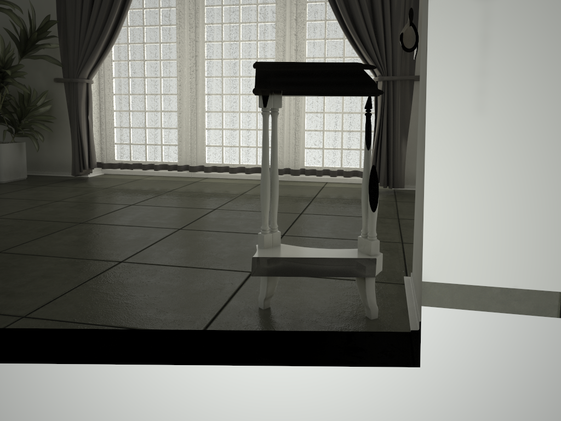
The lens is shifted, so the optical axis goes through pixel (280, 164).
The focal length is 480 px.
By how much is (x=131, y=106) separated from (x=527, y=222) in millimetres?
3751

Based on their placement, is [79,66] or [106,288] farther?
[79,66]

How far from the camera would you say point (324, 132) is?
4.22 meters

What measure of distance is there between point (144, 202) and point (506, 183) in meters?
2.51

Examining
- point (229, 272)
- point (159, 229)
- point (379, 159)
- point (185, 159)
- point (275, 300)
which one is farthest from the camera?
point (185, 159)

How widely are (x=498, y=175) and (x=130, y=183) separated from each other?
11.2 ft

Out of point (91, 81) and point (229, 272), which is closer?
point (229, 272)

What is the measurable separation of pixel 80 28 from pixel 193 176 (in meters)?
1.72

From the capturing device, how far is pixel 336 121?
4.16m

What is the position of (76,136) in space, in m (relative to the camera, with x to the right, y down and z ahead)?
(-1.86, -0.26, 4.43)

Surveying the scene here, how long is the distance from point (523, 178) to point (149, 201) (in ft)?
8.38

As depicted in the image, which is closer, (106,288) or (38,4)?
(106,288)

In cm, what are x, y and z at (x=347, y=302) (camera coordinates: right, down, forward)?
(23, 47, 166)

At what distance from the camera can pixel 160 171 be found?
494 cm

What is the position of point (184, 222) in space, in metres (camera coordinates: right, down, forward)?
(-0.57, 0.34, 2.86)

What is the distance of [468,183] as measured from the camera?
1807 mm

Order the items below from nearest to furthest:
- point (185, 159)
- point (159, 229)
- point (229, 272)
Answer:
point (229, 272), point (159, 229), point (185, 159)

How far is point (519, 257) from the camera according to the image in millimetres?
1797

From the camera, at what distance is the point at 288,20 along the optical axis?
4.24 m

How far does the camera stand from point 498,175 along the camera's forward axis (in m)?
1.78

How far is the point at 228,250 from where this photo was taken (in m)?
2.27

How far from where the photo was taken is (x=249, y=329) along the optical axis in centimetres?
145

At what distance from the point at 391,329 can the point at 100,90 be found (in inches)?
158
